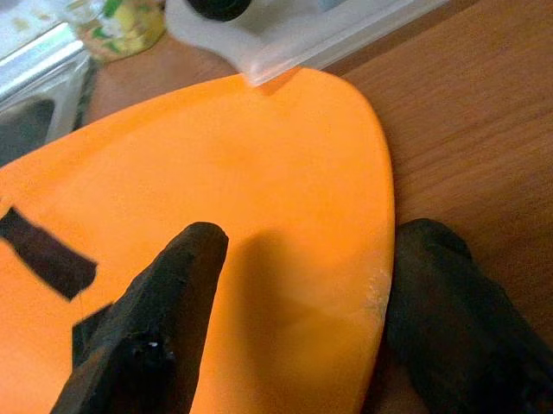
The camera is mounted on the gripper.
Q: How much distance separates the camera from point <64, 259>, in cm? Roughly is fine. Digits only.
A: 16
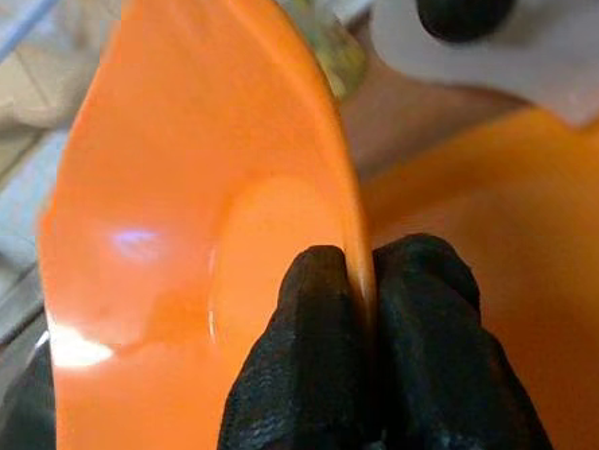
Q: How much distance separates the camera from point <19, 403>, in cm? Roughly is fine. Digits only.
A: 52
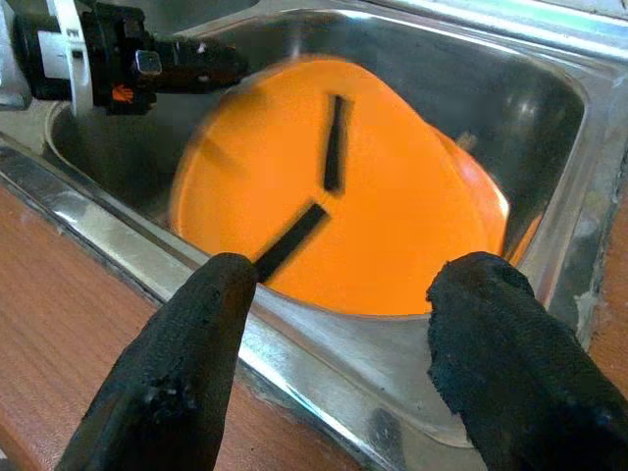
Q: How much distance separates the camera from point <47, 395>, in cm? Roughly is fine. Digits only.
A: 14
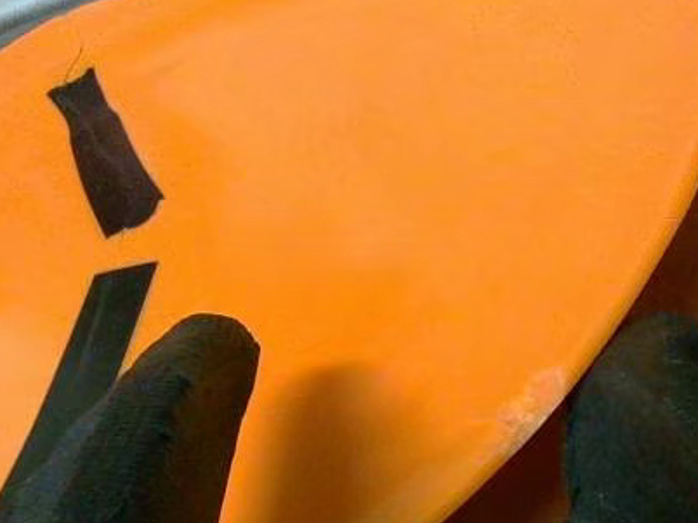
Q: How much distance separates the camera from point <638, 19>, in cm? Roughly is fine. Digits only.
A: 15
